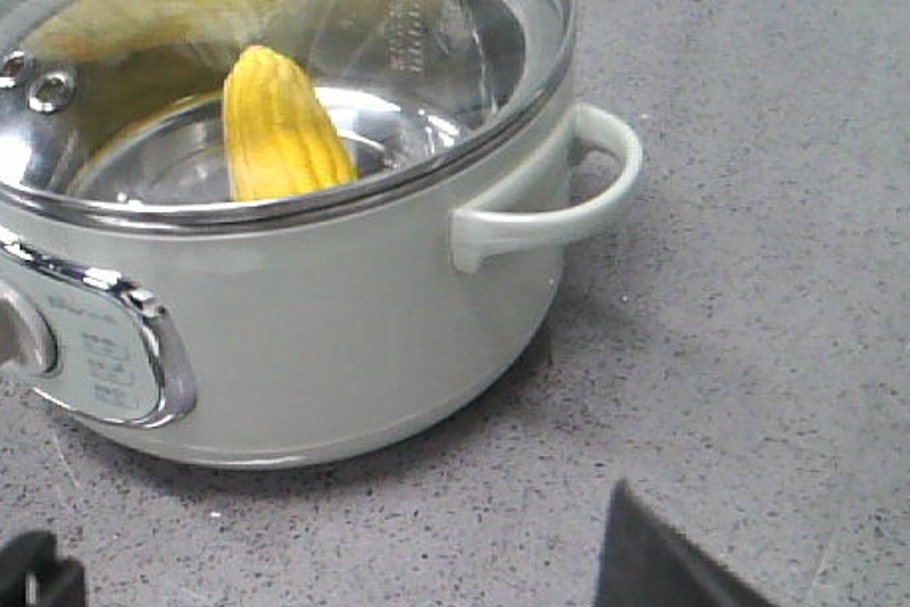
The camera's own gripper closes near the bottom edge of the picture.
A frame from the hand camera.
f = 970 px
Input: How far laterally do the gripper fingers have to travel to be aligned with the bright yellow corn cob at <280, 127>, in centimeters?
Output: For the bright yellow corn cob at <280, 127>: 1.9 centimeters to the left.
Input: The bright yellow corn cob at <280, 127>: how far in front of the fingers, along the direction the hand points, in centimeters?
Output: 29.3 centimeters forward.
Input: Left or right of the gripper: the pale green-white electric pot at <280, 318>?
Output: Left.
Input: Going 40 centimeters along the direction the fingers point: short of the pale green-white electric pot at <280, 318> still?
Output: No.
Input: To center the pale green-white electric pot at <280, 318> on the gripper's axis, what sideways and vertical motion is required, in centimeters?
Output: The in-plane displacement from the gripper axis to the pale green-white electric pot at <280, 318> amounts to 1.5 centimeters to the left and 3.4 centimeters down.
